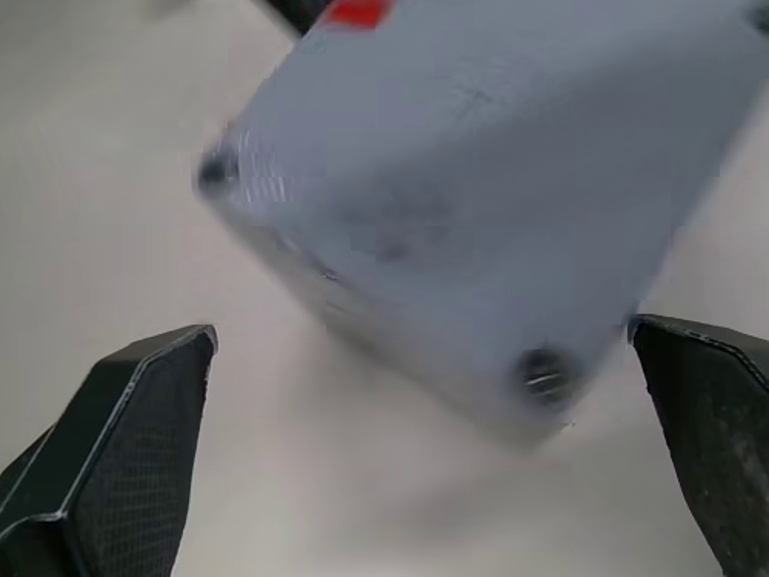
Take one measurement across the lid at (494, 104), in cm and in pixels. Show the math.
Physical size ~ 7.5 cm
Edge pixels: (332, 6), (683, 219)
Apparent size = sqrt((683 - 332)**2 + (219 - 6)**2) = 411 px
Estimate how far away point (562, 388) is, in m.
0.091
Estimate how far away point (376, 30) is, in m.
0.113
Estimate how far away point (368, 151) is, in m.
0.104
